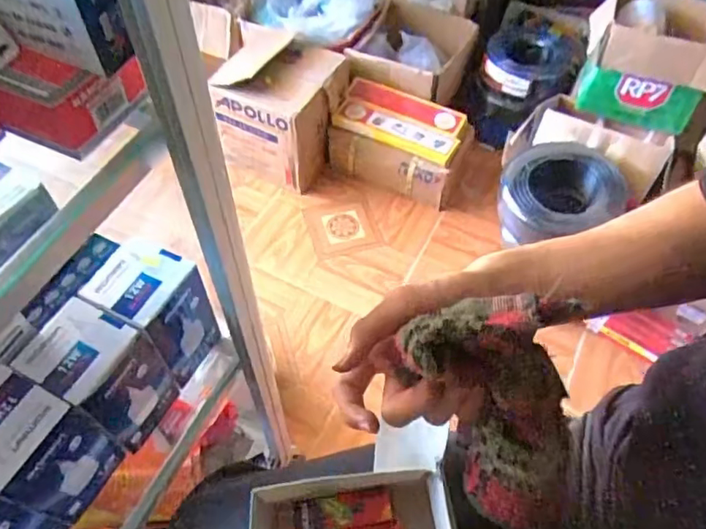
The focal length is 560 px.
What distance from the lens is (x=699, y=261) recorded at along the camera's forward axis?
40.9cm

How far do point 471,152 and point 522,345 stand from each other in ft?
4.077

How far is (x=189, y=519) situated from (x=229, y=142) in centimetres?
89.2

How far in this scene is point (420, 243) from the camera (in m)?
1.397

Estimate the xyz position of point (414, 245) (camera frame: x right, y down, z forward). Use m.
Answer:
(0.154, -0.046, 1.395)

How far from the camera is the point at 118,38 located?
31.6 cm

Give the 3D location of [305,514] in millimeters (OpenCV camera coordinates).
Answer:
(-39, 205, 459)

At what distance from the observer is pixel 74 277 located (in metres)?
0.605

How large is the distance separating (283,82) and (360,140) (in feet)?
0.789

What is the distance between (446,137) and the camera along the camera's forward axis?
134.6cm

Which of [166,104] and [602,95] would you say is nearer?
[166,104]

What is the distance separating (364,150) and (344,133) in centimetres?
6.4

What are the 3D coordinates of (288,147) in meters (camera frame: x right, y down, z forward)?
(-0.155, -0.280, 1.346)

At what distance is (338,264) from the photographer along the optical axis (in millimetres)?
1336

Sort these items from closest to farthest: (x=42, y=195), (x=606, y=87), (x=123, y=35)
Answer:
(x=123, y=35) → (x=42, y=195) → (x=606, y=87)

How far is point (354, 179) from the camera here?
1429 millimetres

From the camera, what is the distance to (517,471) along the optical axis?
35.8cm

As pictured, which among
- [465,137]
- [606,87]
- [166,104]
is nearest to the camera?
[166,104]

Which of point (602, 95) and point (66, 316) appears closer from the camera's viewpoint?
point (66, 316)

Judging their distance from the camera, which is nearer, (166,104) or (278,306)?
(166,104)

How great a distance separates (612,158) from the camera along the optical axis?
111.5cm

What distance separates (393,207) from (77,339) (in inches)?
39.32

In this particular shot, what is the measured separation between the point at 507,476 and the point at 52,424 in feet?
1.247
